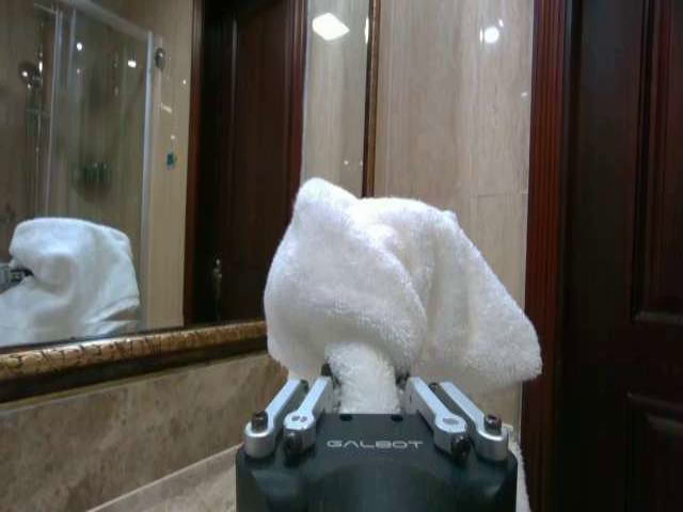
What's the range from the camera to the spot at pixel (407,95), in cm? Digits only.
103.3
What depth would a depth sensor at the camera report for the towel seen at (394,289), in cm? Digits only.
20.2
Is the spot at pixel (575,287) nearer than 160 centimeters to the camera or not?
Yes
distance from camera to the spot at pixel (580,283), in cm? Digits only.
82.9
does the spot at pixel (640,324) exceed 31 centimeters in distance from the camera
Yes
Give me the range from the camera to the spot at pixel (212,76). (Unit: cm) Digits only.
164.9
